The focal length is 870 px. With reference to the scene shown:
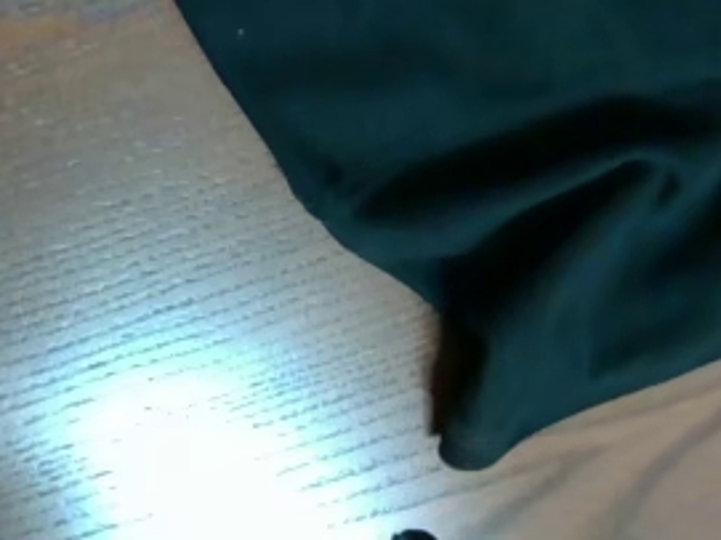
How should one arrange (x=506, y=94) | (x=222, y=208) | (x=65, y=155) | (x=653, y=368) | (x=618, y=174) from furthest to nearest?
1. (x=653, y=368)
2. (x=618, y=174)
3. (x=506, y=94)
4. (x=222, y=208)
5. (x=65, y=155)

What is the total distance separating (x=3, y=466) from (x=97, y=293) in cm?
5.7

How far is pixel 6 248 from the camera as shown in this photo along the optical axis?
0.706ft

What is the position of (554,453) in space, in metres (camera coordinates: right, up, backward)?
(0.063, -0.061, -0.306)

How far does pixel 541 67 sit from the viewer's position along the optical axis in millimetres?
264

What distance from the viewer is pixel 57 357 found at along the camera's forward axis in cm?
22.8

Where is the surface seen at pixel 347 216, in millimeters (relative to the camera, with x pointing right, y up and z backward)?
(-5, 15, -251)

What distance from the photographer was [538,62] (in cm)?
26.3

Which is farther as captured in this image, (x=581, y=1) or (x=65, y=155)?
(x=581, y=1)

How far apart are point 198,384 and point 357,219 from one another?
0.217 ft

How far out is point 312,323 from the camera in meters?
0.26

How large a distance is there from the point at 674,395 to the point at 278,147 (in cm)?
17.0

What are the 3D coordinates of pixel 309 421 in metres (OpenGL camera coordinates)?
(-0.016, -0.046, -0.265)

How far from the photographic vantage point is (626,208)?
0.924ft

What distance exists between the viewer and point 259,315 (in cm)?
24.9

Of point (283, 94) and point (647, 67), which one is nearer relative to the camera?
point (283, 94)

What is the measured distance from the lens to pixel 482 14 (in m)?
0.25

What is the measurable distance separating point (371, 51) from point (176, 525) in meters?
0.15

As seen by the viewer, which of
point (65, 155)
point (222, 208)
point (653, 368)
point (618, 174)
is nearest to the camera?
point (65, 155)

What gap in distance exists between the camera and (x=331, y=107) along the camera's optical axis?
24.0 cm

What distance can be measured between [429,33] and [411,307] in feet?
0.26

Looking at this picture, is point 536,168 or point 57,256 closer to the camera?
point 57,256

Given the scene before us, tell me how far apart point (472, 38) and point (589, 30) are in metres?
0.04
